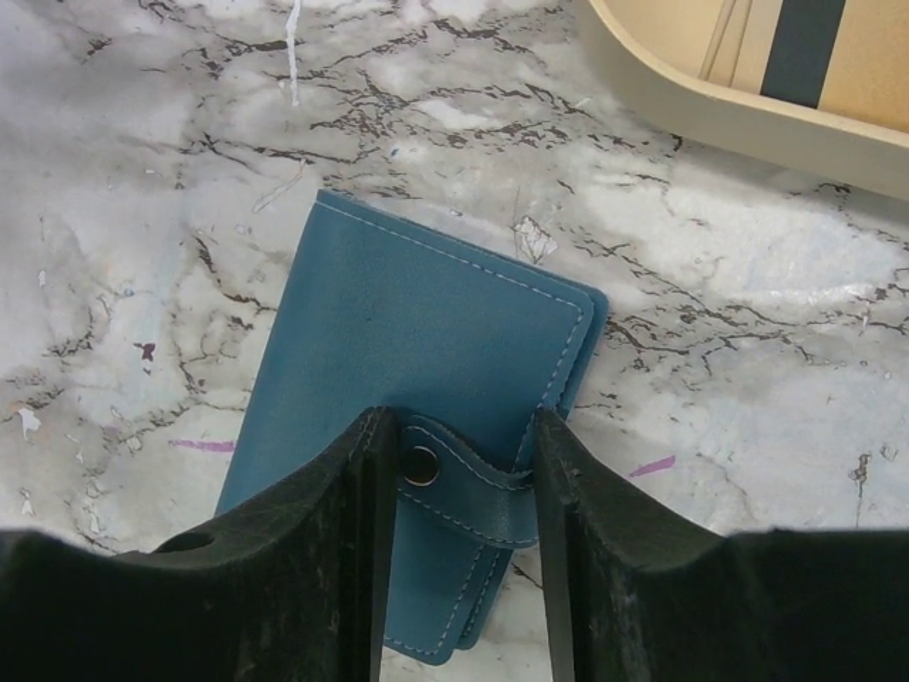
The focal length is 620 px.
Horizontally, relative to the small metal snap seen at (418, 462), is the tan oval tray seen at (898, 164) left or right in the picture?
Right
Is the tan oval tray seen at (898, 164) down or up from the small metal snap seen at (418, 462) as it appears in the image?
Up
